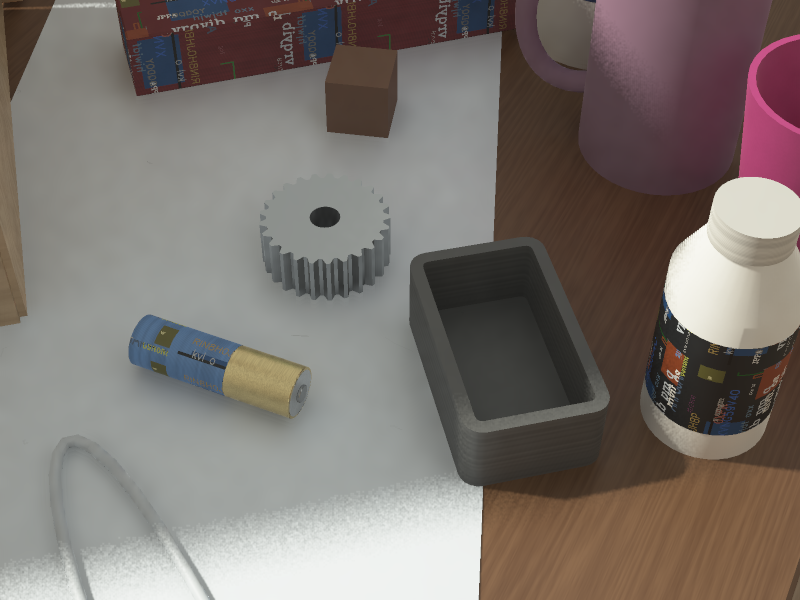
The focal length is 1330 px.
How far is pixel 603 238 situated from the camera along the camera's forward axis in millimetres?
585

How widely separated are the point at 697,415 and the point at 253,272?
198mm

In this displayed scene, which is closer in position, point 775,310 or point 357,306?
point 775,310

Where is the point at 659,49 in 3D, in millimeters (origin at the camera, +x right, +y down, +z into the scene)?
(107, -103, 549)

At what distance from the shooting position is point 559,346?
51.8 centimetres

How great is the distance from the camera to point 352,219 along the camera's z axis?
1.838 feet

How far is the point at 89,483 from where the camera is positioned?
1.622ft

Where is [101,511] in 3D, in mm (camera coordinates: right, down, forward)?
(-109, 77, 486)

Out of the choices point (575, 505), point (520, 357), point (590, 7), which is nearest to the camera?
point (575, 505)

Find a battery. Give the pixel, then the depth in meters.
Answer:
[220, 365], 0.509 meters

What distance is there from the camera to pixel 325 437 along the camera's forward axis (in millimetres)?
509

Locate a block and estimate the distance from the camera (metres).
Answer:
[361, 91], 0.612 metres

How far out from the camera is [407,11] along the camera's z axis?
0.661 m

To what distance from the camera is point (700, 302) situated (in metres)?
0.453

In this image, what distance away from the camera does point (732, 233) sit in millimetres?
436

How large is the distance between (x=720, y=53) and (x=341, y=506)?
9.55 inches

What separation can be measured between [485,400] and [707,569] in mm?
105

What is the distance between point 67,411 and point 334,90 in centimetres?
19.7

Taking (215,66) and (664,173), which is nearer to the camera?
(664,173)
